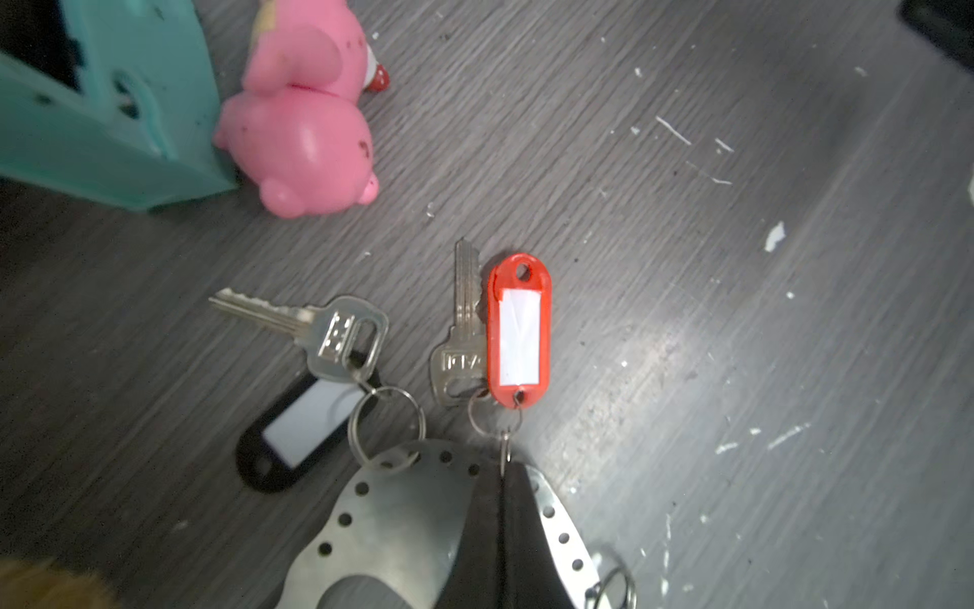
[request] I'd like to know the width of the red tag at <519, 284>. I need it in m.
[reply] 0.022m
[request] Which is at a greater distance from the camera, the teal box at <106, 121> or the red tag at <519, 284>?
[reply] the red tag
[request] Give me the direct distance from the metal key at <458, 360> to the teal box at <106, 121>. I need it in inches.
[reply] 3.8in
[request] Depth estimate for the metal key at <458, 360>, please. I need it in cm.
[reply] 11.6cm
